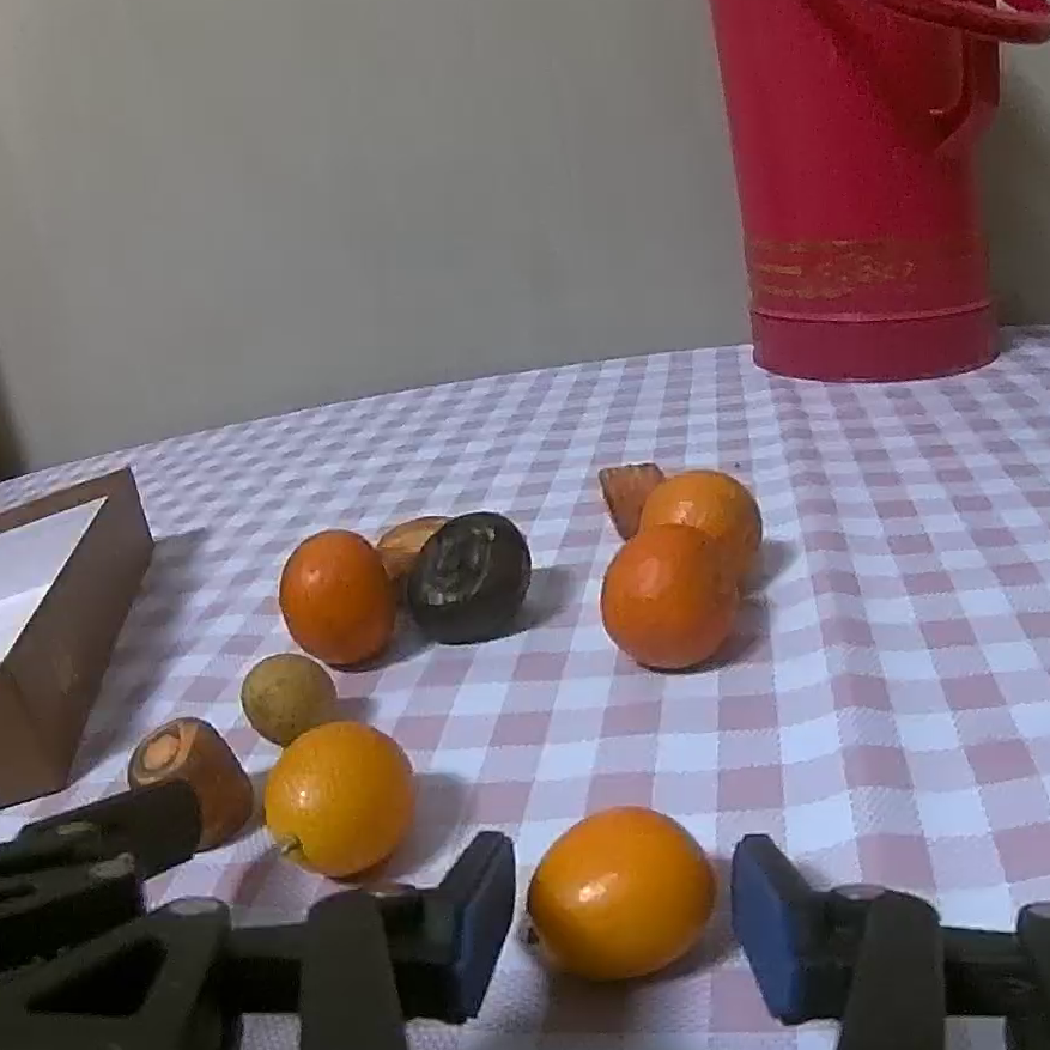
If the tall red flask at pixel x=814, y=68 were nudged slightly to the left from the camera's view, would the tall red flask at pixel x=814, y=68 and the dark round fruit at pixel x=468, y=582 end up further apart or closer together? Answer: closer together
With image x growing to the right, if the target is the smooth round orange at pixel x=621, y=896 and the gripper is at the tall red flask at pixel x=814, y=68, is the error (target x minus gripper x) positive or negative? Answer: negative
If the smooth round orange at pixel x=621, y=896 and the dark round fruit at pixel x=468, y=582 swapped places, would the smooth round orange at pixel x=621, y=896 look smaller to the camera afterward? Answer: yes
